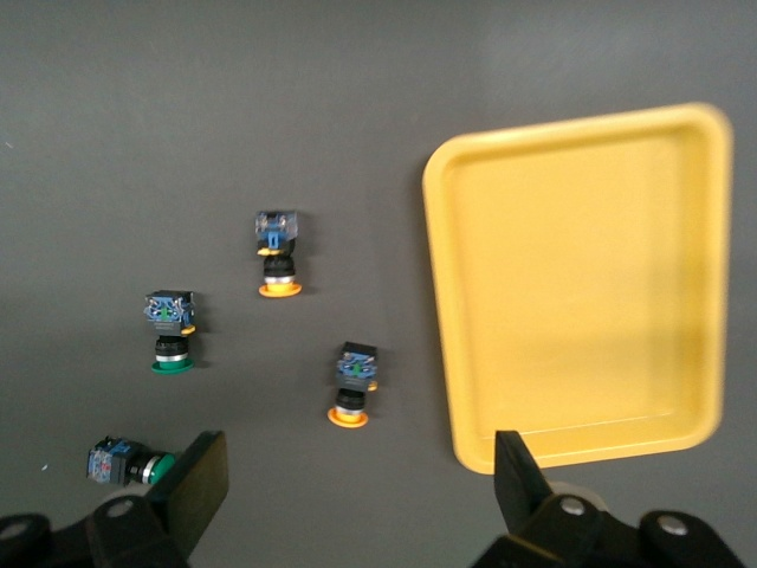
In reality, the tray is 0.270m wide.
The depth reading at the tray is 0.439m.
